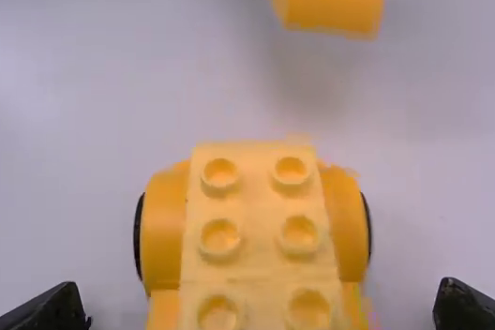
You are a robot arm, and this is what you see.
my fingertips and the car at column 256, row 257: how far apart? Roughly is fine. 3 centimetres away.
